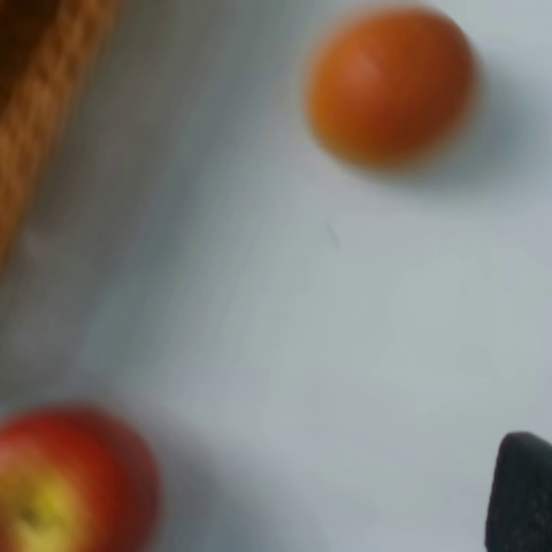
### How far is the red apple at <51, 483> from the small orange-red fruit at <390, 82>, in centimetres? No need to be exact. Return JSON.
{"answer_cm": 19}

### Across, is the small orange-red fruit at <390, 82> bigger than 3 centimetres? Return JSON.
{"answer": true}

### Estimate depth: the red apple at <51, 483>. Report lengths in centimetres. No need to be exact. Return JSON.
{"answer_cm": 25}

